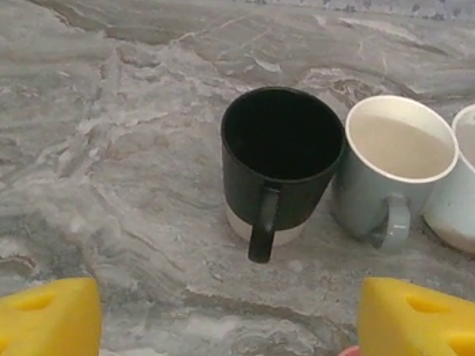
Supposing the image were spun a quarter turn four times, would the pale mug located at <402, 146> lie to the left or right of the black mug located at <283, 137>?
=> right
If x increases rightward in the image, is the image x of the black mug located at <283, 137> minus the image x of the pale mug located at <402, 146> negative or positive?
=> negative
